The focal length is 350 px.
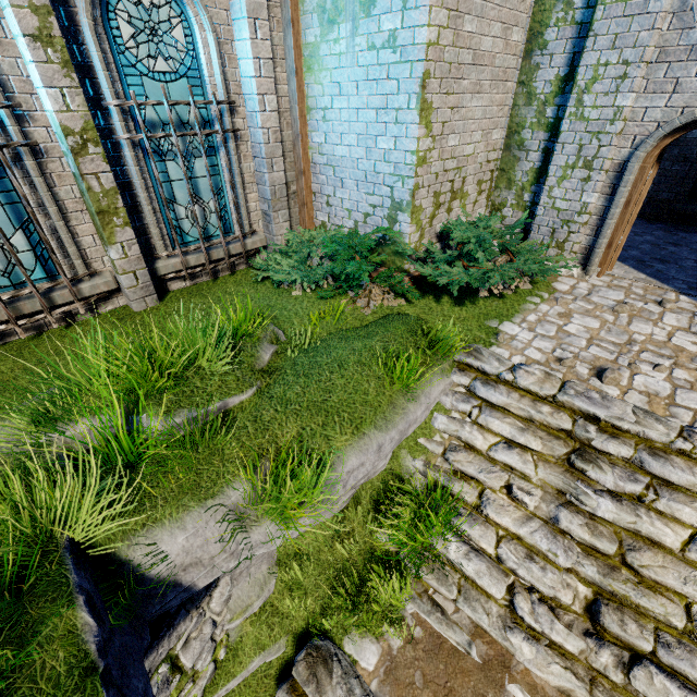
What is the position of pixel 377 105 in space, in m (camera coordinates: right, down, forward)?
(0.48, -4.03, 5.77)

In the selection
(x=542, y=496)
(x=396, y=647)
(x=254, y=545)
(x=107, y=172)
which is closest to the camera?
(x=254, y=545)

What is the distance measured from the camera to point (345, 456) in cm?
397

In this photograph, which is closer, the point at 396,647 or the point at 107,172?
the point at 396,647

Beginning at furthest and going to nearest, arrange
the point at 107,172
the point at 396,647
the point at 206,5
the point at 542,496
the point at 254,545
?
the point at 206,5
the point at 107,172
the point at 542,496
the point at 396,647
the point at 254,545

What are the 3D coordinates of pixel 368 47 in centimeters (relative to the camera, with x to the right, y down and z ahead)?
(32, -473, 547)

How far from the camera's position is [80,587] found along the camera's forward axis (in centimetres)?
258

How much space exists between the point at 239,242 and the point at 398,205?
3297 millimetres

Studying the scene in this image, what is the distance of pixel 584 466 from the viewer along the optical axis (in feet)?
14.4

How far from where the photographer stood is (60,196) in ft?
16.7

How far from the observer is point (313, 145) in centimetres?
718

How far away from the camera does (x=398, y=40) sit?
5105 mm

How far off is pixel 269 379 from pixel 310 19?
20.4ft

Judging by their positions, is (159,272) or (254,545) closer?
(254,545)

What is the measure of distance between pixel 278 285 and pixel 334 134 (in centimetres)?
307

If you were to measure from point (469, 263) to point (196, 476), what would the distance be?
17.7 ft

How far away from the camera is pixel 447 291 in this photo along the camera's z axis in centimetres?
693

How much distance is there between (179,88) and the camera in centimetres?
561

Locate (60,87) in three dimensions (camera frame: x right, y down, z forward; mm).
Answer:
(-3594, -3254, 4348)

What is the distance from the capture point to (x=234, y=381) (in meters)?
4.45

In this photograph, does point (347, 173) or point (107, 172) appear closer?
point (107, 172)

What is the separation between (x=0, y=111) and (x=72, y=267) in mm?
2039

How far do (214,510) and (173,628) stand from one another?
147 cm
